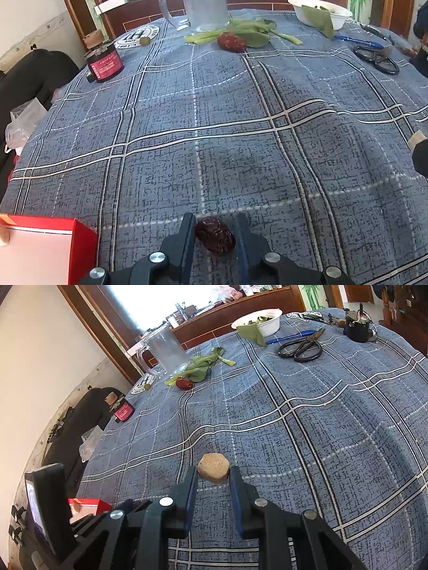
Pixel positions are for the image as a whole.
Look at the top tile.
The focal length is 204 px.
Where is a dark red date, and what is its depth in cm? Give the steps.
Location: (215, 235)
Edge pixels: (200, 219), (229, 252)
Size in pixels = sqrt((229 - 200)**2 + (252 - 219)**2) = 44 px
Physical size ~ 2.6 cm
Distance = focal length * physical size / size in pixels = 204 * 2.6 / 44 = 12.1 cm
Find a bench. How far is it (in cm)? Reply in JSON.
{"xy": [283, 149], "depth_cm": 15.3}
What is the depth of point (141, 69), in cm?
27.5
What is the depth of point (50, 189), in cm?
16.7
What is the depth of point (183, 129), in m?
0.182
